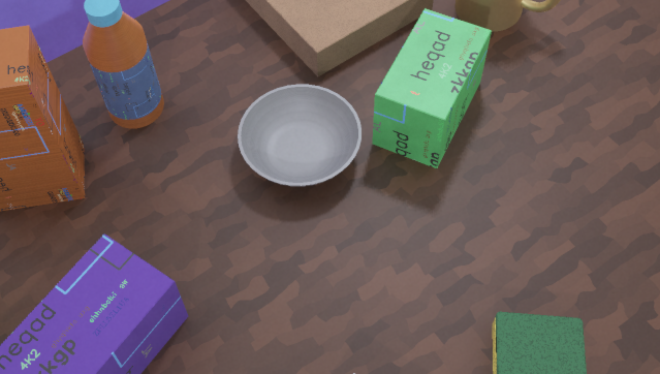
### I need to know which of the bowl at <300, 134> and pixel <21, 361> is farther from the camera.
the bowl at <300, 134>

### Depth estimate for pixel <451, 230>, please. Roughly is fine.
75 cm

### Figure out whether pixel <106, 328> or pixel <90, 59> is nearer the camera.
pixel <106, 328>

### the depth at pixel <296, 131>? Roughly is fine.
80 cm

